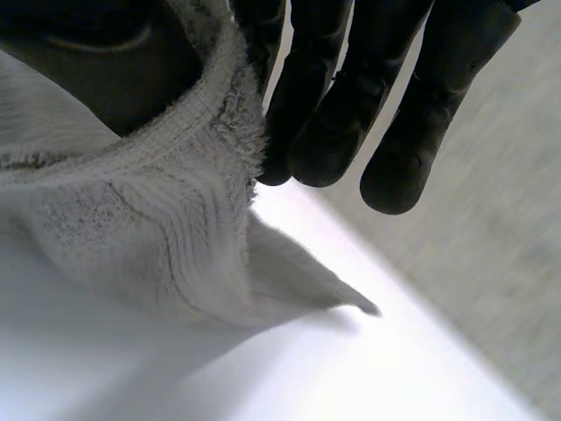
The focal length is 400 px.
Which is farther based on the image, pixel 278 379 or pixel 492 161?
pixel 492 161

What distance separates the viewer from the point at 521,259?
0.552m

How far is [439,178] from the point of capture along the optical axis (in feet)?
1.910

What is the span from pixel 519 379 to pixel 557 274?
16.6 centimetres

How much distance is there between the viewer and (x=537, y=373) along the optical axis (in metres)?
0.567

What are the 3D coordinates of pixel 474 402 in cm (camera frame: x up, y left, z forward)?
(-23.9, -24.1, 50.3)

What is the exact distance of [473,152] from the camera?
557 mm

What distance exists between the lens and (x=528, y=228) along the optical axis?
0.541 meters

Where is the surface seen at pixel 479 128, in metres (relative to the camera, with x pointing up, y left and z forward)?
(0.110, -0.267, 0.548)

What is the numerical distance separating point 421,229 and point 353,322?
8.24 inches

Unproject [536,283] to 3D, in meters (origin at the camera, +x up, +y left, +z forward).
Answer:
(-0.098, -0.344, 0.548)

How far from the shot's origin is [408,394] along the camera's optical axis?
441 millimetres

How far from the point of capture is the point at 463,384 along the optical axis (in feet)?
1.699

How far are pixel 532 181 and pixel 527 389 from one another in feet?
0.979

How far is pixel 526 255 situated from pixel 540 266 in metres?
0.021

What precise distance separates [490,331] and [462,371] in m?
0.087

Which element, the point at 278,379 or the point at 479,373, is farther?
the point at 479,373

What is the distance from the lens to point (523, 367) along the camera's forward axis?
1.880ft

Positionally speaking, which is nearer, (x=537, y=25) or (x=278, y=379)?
(x=278, y=379)

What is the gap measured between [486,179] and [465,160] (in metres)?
0.037

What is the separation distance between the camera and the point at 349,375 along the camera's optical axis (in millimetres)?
412
